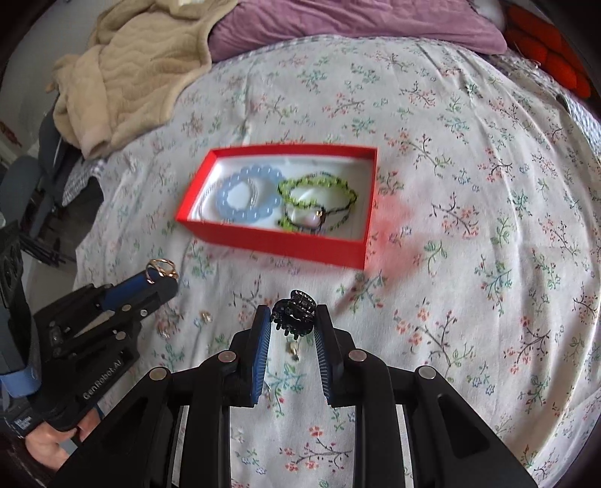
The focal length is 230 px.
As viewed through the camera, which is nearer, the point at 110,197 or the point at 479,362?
the point at 479,362

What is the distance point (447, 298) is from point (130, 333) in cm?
23.3

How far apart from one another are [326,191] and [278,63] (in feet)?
1.05

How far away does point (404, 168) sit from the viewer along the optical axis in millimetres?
218

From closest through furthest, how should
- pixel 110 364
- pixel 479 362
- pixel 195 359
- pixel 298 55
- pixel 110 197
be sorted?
pixel 110 364, pixel 479 362, pixel 195 359, pixel 298 55, pixel 110 197

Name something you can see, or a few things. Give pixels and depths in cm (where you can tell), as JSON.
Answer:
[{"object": "ring", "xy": [162, 268]}, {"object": "box", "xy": [278, 244], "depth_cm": 19.5}, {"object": "beige blanket", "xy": [132, 75]}, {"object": "purple pillow", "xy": [338, 26]}]

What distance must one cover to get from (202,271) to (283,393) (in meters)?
0.15

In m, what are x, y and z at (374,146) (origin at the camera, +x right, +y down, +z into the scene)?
(0.094, -0.126, 0.238)

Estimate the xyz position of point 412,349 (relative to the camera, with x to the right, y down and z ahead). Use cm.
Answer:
(9.6, 7.7, 15.7)

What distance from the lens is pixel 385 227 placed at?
20.8 centimetres

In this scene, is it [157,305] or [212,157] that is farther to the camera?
[212,157]

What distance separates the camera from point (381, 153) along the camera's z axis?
9.20 inches

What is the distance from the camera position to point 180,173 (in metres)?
0.32

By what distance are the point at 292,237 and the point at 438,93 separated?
1.033 ft

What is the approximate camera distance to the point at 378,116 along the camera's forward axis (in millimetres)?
251

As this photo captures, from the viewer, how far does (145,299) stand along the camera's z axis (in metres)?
0.14

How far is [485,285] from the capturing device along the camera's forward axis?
0.501 feet

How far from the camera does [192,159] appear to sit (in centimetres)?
31.8
